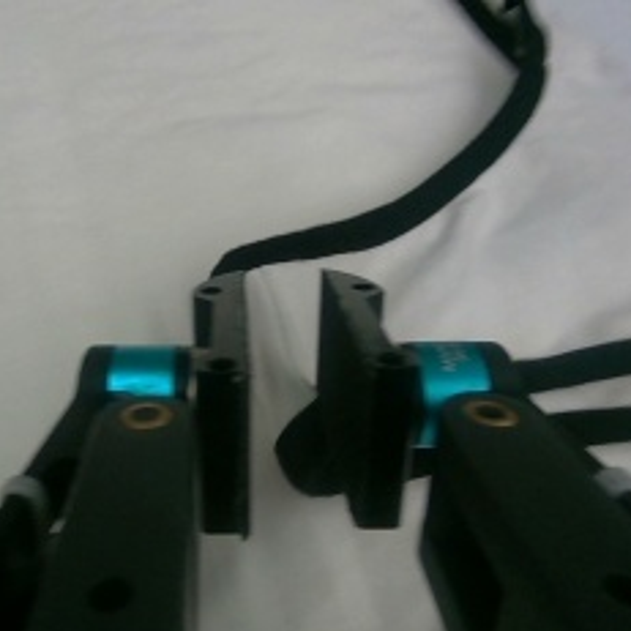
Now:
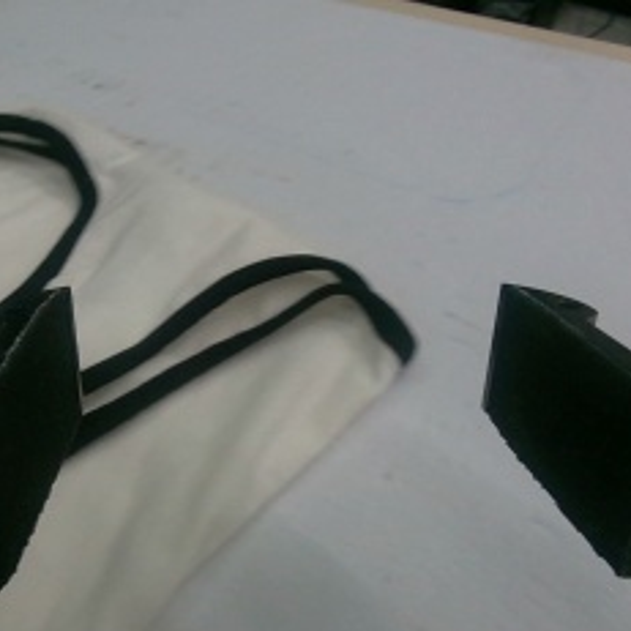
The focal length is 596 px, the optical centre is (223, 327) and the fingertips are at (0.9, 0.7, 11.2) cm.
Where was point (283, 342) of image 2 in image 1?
out of view
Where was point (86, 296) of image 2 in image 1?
[496, 250]
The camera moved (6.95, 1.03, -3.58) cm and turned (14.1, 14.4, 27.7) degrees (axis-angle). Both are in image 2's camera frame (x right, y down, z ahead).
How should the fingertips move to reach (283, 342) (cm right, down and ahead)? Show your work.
Same point in image 1: out of view, so can't triangulate
Estimated depth ≈ 19.4 cm
Right of the camera = (x - centre x) · depth / focal length = (283 - 223) · 19.4 / 596 = 2.0 cm
Down from the camera = (y - centre y) · depth / focal length = (342 - 327) · 19.4 / 596 = 0.5 cm
From the fingertips = (right, down, depth) - fingertips = (2.0, 0.5, 19.4) - (0.9, 0.7, 11.2) = (1.1, -0.2, 8.2) cm
Would closing now pinch that exact spot? no
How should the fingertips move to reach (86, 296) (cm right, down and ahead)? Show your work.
Same point in image 1: (496, 250)
Lens distortion: small
Corrected for the turn = (496, 250) rotated by (-14.1, -14.4, -27.7) degrees = (305, 319)
Shift in x = 305 - 86 = 219 px
Pixels from centre = 305 - 223 = 82 px
Depth = (focal length · move right - pixels from centre · move ahead) / shift = (596 · 6.95 - 82 · (-3.58)) / 219 = (4142.2 - (-293.56)) / 219 = 4435.76 / 219 = 20.3 cm
Right of the camera = (x - centre x) · depth / focal length = (86 - 223) · 20.3 / 596 = -4.7 cm
Down from the camera = (y - centre y) · depth / focal length = (296 - 327) · 20.3 / 596 = -1.1 cm
From the fingertips = (right, down, depth) - fingertips = (-4.7, -1.1, 20.3) - (0.9, 0.7, 11.2) = (-5.6, -1.8, 9.1) cm
Would closing now pinch that exact spot? no
